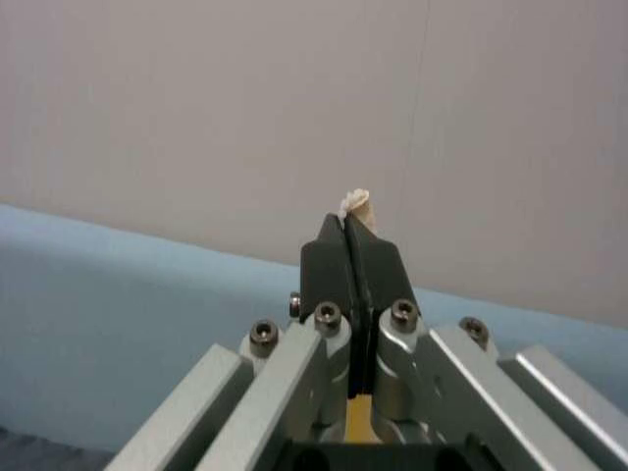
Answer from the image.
the surface at [35, 247] distance from viewpoint (cm): 70.3
distance from the surface at [98, 422] to the surface at [63, 435] (cm): 10.4
the surface at [98, 422] depth (from camera) (cm): 74.1
the surface at [53, 125] depth (cm): 75.9
measured depth of the surface at [63, 435] (cm): 76.0
depth of the surface at [338, 161] (cm): 73.3
